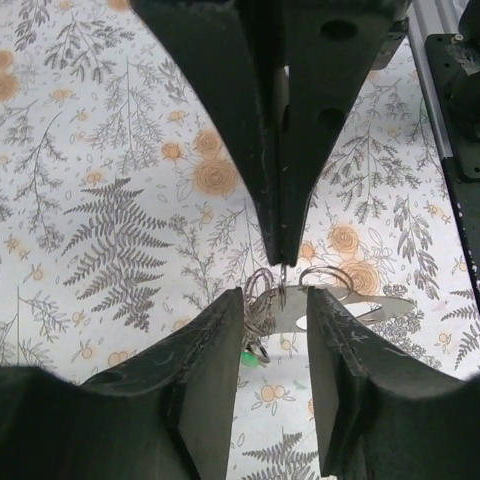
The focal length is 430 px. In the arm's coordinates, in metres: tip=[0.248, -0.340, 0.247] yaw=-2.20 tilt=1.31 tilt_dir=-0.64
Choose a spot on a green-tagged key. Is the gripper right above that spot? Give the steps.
Green-tagged key: at (252, 358)
Where the gripper would land: (268, 384)
Offset right in the picture ≈ -0.014 m
Offset up in the picture ≈ 0.021 m
Picture right, in the arm's axes = (cos(yaw), sin(yaw)) = (cos(-2.20), sin(-2.20)) = (-0.589, -0.808)
Picture up, in the arm's axes = (-sin(yaw), cos(yaw)) = (0.808, -0.589)
Move = offset right · picture right + offset up · picture up = -0.014 · (-0.589, -0.808) + 0.021 · (0.808, -0.589) = (0.025, -0.001) m
Goal = tip + move = (0.248, -0.340) + (0.025, -0.001) = (0.273, -0.341) m
Distance to move = √(0.025² + (-0.001)²) = 0.025 m
Lined up (within 0.02 m)? 0.025 ≥ 0.02, so no
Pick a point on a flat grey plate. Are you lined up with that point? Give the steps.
Flat grey plate: at (382, 305)
Where the gripper would land: (268, 384)
Offset right in the picture ≈ 0.102 m
Offset up in the picture ≈ 0.068 m
Picture right, in the arm's axes = (cos(yaw), sin(yaw)) = (cos(-2.20), sin(-2.20)) = (-0.589, -0.808)
Picture up, in the arm's axes = (-sin(yaw), cos(yaw)) = (0.808, -0.589)
Move = offset right · picture right + offset up · picture up = 0.102 · (-0.589, -0.808) + 0.068 · (0.808, -0.589) = (-0.005, -0.122) m
Goal = tip + move = (0.248, -0.340) + (-0.005, -0.122) = (0.243, -0.462) m
Distance to move = √((-0.005)² + (-0.122)²) = 0.122 m
Lined up (within 0.02 m)? 0.122 ≥ 0.02, so no
